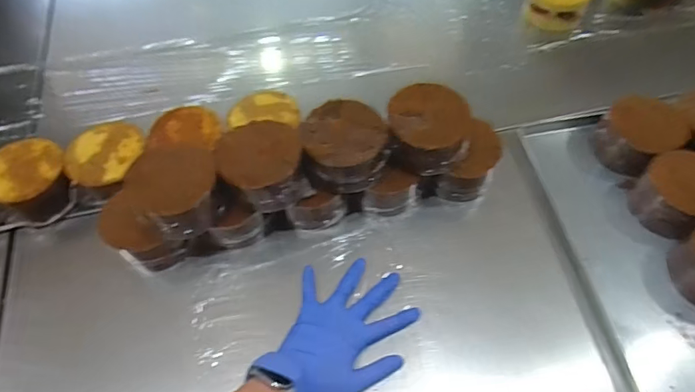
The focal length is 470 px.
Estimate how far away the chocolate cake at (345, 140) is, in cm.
55.1
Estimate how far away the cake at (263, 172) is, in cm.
54.6
